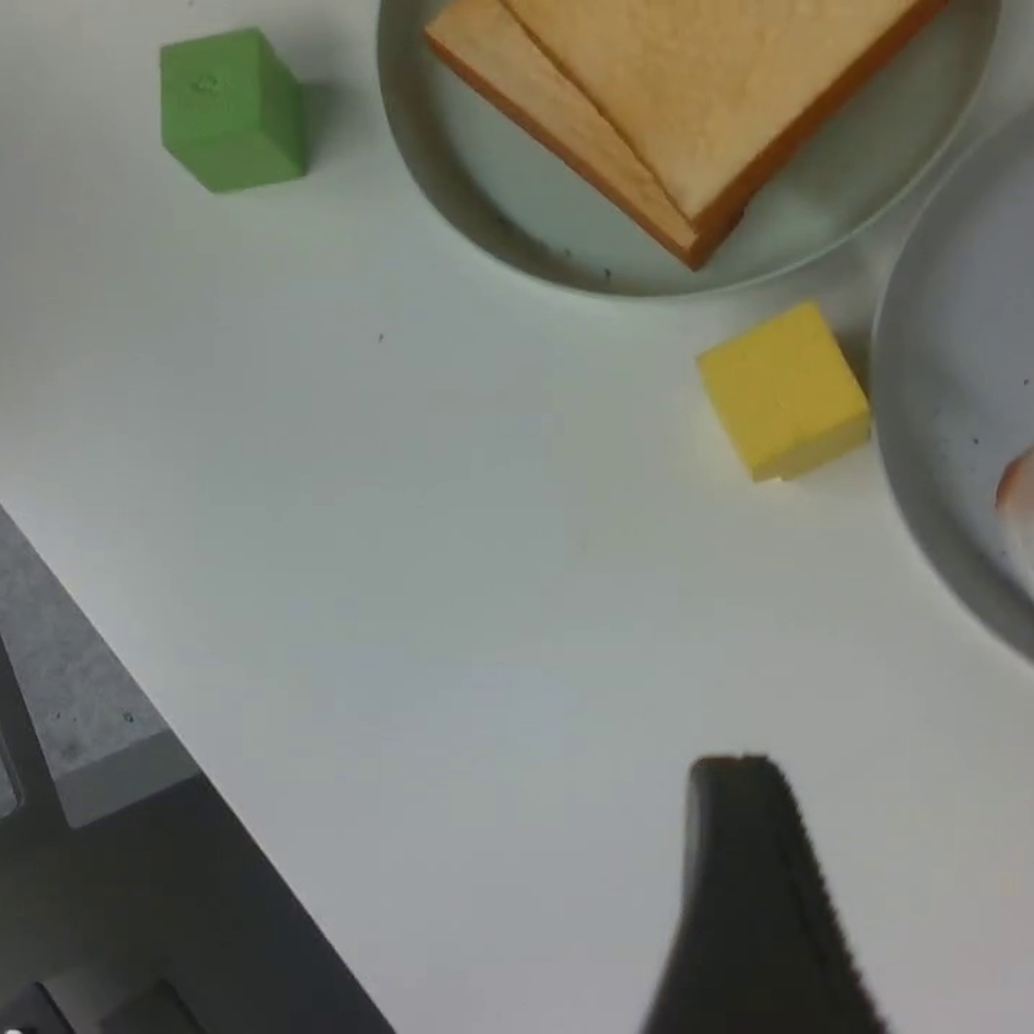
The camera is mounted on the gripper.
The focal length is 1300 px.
The width across the yellow cube located at <784, 389> works out to 35 mm.
